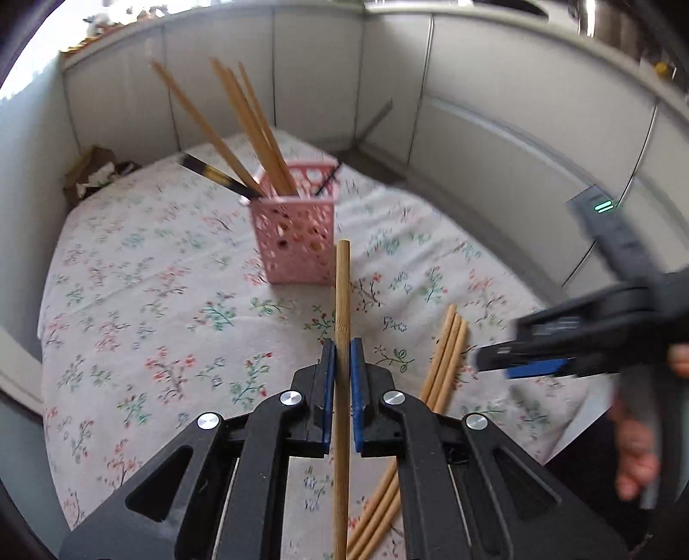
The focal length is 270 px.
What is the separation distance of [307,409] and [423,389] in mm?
150

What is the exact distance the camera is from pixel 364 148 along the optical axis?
1163 millimetres

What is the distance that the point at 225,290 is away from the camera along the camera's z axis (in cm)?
25.2

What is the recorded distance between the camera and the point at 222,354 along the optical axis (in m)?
0.206

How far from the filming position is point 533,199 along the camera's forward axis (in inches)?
22.83

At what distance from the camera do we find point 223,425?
0.059 m

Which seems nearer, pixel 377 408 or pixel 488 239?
pixel 377 408

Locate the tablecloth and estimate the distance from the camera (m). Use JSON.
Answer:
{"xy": [129, 267], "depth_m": 0.260}

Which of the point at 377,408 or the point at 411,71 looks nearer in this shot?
the point at 377,408

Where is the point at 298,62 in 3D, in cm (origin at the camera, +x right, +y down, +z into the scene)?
(-17.9, -85.3, 75.6)

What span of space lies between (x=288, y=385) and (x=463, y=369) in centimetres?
14.9

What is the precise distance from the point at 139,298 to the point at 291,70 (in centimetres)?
99.4

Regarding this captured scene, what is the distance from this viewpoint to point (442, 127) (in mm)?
739

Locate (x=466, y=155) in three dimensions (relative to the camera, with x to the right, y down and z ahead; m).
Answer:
(0.389, -0.406, 0.718)

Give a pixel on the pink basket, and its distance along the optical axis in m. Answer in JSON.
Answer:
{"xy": [295, 233], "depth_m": 0.213}

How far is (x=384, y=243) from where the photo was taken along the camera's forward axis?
0.308 m

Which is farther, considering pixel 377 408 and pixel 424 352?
pixel 424 352

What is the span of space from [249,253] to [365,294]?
140 millimetres

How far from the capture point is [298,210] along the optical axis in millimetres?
195
